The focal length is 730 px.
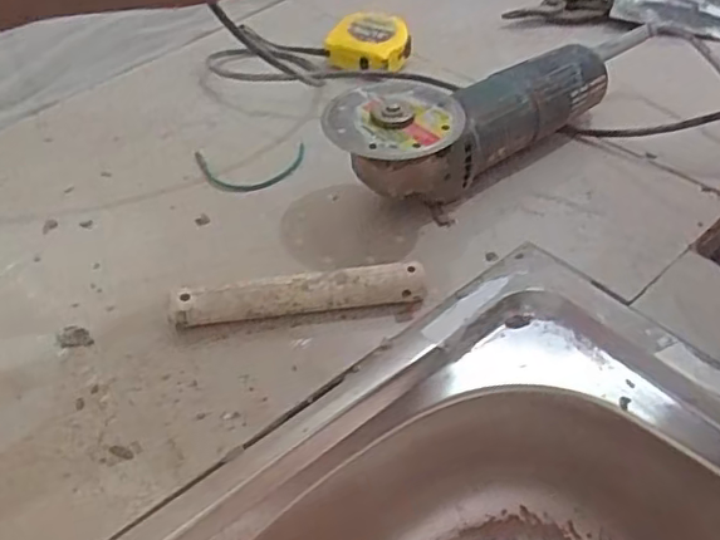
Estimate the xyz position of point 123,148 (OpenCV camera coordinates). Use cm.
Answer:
(-20.3, -10.4, 62.4)

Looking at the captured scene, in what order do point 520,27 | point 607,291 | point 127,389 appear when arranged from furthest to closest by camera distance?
1. point 520,27
2. point 607,291
3. point 127,389

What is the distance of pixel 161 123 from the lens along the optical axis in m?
0.653

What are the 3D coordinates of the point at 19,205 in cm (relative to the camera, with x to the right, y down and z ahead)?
(-26.4, -5.0, 56.3)

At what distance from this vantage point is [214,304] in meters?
0.455

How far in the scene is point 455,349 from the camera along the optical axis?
18.01 inches

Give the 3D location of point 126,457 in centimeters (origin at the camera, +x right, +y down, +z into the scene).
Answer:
(-12.8, 10.3, 39.9)

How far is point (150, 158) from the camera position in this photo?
0.611 m

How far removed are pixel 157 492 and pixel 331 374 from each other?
0.388 ft

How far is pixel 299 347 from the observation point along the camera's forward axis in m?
0.454

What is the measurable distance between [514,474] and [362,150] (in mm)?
238

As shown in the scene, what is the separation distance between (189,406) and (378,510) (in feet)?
0.444

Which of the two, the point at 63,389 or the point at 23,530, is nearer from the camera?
the point at 23,530

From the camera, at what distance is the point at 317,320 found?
1.543 feet

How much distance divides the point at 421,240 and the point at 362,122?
0.096m

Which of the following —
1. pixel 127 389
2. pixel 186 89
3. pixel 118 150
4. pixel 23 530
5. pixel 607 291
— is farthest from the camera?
pixel 186 89

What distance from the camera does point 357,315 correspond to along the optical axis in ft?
1.552

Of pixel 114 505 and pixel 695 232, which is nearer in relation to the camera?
pixel 114 505

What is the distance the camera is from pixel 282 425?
41.2 cm

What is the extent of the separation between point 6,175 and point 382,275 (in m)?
0.340

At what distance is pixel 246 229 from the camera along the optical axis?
1.767 ft

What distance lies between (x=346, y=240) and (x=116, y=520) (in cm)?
24.5

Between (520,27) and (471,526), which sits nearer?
(471,526)
